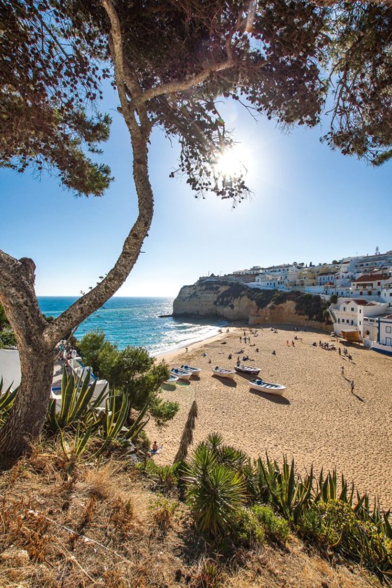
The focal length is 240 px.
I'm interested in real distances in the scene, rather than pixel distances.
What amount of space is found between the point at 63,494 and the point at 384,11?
26.3 ft

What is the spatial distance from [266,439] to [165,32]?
14.6m

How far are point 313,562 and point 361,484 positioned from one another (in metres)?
8.11

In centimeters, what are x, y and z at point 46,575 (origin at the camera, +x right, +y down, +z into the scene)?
(-116, 219, 189)

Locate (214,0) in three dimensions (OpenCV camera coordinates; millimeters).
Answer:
(298, -4624, 3824)

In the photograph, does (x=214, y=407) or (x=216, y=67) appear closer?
(x=216, y=67)

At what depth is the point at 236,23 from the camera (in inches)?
155

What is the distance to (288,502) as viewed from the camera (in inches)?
178

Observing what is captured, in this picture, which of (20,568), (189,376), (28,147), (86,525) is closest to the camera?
(20,568)

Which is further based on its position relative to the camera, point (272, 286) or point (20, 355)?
point (272, 286)

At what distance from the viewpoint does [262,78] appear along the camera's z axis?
4512 mm

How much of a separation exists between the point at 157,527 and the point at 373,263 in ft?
242

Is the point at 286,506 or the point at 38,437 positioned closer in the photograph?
the point at 38,437

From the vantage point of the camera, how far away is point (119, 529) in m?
2.58

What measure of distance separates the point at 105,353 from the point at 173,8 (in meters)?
13.4

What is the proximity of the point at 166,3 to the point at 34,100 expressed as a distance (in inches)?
111

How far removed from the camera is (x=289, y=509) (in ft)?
14.3

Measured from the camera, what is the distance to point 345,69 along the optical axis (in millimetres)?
4273

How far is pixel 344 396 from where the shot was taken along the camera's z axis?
17.2 m

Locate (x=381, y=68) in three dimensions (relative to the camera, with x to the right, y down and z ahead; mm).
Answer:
(3228, -3911, 4215)

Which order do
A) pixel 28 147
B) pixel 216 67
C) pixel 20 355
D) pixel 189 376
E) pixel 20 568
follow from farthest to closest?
pixel 189 376, pixel 28 147, pixel 216 67, pixel 20 355, pixel 20 568

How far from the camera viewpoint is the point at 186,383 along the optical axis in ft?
67.2

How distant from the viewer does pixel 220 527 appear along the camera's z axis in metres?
3.16
